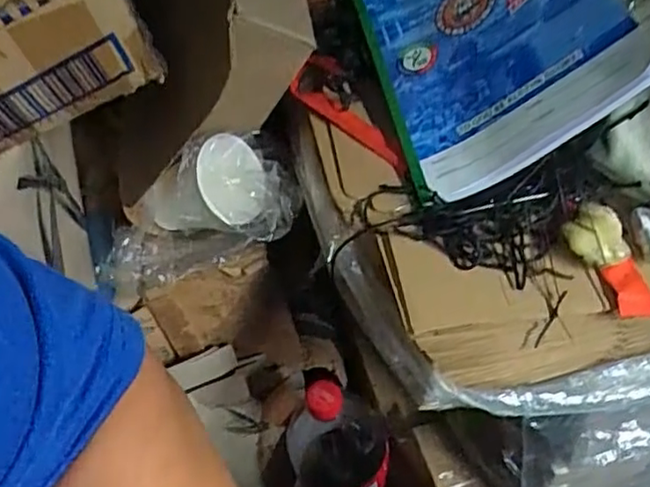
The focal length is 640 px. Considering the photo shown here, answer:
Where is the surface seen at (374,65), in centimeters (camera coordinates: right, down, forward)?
(4.0, -14.3, 52.1)

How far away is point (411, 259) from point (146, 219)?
0.755 ft

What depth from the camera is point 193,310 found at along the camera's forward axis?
1.843 ft

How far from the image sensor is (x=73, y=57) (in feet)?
1.326

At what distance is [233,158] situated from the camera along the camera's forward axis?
0.516 m

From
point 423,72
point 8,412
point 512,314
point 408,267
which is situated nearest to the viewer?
point 8,412

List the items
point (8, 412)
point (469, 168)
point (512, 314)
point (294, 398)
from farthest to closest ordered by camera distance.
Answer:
point (294, 398), point (469, 168), point (512, 314), point (8, 412)

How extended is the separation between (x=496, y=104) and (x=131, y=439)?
0.325m

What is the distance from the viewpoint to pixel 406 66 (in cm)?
49.8

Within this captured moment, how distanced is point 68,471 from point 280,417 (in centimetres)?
43.2

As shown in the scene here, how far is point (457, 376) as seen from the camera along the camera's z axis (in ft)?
1.284

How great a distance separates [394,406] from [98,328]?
1.404 ft

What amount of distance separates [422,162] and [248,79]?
0.139 m

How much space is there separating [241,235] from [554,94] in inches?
9.89

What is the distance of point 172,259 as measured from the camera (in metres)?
0.530

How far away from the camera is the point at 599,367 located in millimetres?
409

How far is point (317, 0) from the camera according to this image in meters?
0.587

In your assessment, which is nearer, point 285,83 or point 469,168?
point 469,168

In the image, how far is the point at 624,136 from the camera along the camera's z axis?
419 millimetres

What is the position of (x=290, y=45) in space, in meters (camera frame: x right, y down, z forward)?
(-0.025, -0.143, 0.465)

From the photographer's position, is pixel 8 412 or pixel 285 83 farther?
pixel 285 83

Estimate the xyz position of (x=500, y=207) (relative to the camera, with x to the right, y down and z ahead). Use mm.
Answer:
(115, -23, 426)

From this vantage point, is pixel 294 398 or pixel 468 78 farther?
pixel 294 398
